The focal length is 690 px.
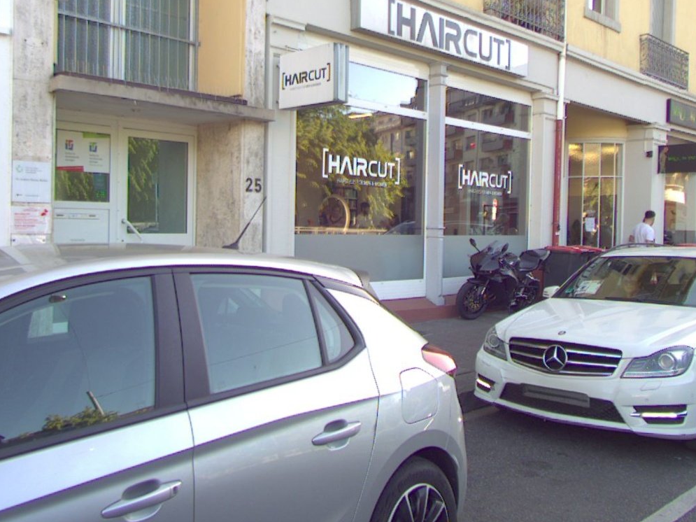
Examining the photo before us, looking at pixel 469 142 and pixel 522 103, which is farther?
pixel 469 142

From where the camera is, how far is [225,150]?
25.6 ft

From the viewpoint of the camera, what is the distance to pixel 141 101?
6.72 metres

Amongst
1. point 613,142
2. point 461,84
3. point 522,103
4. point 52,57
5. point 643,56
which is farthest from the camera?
point 613,142

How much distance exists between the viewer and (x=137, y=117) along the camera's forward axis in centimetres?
754

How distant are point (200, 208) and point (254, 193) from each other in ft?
2.74

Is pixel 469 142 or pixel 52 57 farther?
pixel 469 142

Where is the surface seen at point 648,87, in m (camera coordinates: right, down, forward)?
(6.32, -3.55, 15.31)

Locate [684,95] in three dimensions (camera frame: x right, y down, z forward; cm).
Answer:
(771, -371, 1677)

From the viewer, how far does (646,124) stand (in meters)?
15.9

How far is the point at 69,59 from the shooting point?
22.7 ft

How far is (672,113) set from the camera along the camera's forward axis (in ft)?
53.4

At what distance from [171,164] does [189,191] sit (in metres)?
0.77

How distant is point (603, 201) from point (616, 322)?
43.6 feet

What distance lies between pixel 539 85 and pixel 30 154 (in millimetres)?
9001

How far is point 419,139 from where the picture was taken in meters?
10.4

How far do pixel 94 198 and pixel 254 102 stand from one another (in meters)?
2.00

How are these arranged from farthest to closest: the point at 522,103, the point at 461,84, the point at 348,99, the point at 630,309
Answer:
the point at 522,103 → the point at 461,84 → the point at 348,99 → the point at 630,309

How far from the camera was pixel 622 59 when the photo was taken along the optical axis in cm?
1397

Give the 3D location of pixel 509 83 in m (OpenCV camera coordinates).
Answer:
(2.65, -2.85, 11.77)

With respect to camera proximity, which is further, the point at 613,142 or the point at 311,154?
the point at 613,142

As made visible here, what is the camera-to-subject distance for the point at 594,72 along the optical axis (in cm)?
1355

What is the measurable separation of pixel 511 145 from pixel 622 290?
5.61m
